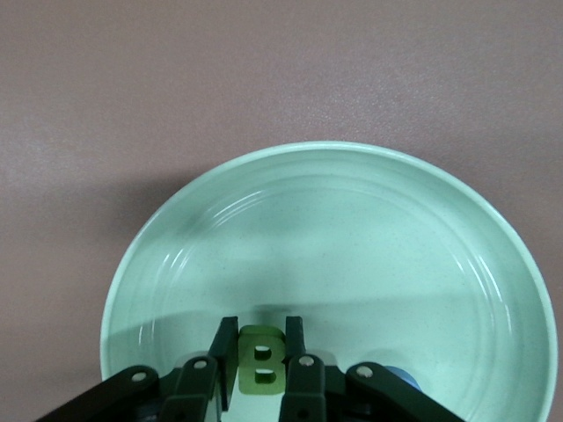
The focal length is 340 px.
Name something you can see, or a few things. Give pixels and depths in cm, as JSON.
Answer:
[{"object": "pale green plate", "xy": [369, 229], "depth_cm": 15.9}]

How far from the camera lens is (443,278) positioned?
0.160 meters

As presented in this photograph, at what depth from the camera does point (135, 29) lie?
0.503ft

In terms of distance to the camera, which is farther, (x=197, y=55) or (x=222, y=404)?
(x=197, y=55)

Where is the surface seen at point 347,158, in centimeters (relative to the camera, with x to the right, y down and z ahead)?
(2.7, -2.3, 14.3)

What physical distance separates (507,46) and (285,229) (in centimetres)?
12.7

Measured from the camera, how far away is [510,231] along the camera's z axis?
0.138 meters

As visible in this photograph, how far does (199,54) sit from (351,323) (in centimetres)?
14.6

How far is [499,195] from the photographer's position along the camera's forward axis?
0.157 m

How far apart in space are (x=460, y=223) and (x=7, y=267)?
0.222 meters

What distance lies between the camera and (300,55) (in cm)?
15.2

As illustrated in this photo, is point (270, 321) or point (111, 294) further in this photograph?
point (270, 321)

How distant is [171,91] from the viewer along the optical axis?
157 millimetres

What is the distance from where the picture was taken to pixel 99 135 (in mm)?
161

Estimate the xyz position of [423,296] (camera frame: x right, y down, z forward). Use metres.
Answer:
(0.067, 0.040, 0.162)

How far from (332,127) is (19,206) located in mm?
159

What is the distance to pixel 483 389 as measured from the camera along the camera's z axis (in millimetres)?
160
